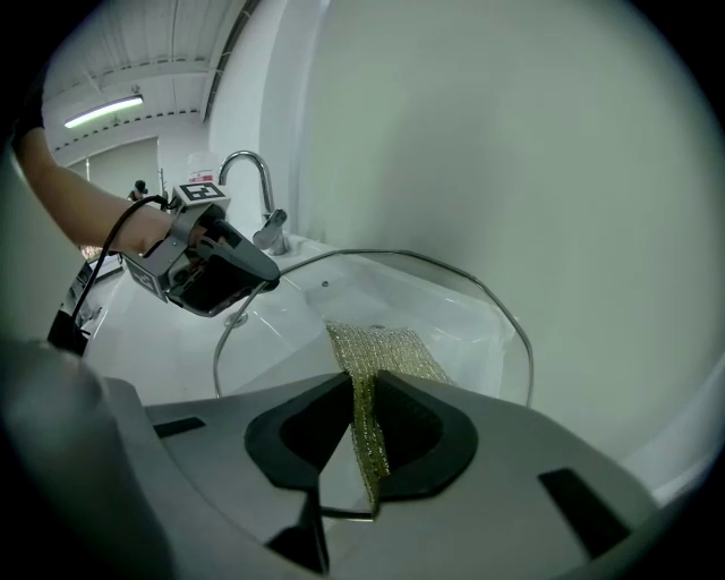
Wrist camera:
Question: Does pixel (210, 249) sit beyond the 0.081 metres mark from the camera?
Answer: Yes

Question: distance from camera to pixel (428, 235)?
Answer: ~0.346 metres

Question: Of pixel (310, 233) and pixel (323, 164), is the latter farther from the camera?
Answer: No

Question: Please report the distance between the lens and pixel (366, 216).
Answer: ~0.432 metres

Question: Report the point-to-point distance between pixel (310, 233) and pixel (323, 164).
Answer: ~0.246 metres

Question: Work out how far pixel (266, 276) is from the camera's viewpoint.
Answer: ~0.188 metres

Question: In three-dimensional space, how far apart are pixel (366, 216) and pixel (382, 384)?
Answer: ~0.418 metres

